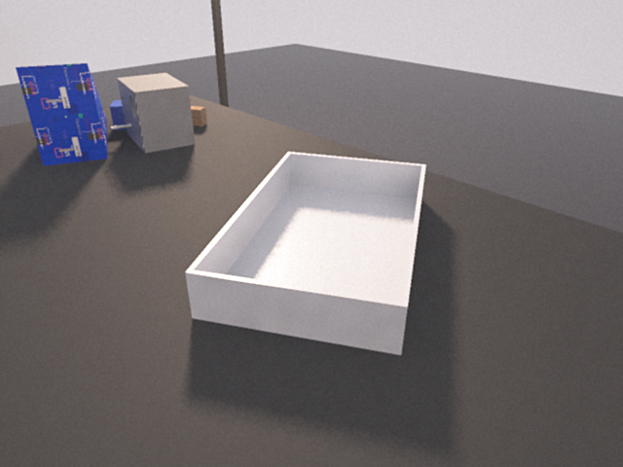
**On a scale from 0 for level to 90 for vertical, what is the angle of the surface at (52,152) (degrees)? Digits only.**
90

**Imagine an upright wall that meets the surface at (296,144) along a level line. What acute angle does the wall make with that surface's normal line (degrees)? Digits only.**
0

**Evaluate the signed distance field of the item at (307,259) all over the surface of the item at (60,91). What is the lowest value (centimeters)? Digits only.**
23

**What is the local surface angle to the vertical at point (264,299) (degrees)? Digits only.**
0

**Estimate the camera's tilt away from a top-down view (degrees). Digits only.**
60

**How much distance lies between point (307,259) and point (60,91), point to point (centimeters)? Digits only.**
35

